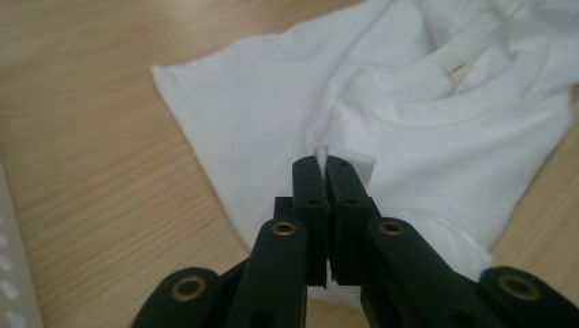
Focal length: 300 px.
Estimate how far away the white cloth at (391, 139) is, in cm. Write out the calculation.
Physical size ≈ 26.1 cm
Edge pixels: (189, 139), (559, 139)
Apparent size = 559 - 189 = 370 px
Distance = focal length × physical size / apparent size = 300 × 26.1 / 370 = 21.2 cm
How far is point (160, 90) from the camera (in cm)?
24.2
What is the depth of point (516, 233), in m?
0.174
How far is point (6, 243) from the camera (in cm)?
14.6
